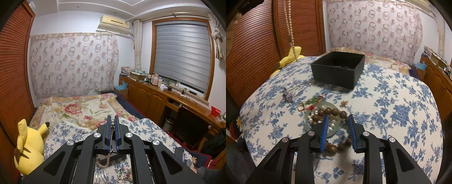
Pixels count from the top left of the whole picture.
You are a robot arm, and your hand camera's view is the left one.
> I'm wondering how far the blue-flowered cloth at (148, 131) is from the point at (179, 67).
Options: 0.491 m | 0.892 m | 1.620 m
1.620 m
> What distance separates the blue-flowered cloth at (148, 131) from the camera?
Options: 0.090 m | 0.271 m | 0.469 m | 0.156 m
0.469 m
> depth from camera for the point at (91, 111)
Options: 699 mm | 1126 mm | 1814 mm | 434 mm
1126 mm
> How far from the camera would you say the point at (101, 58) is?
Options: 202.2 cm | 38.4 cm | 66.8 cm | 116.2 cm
202.2 cm
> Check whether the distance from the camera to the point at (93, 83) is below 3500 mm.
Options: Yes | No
Yes
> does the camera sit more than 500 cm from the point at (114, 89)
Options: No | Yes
No
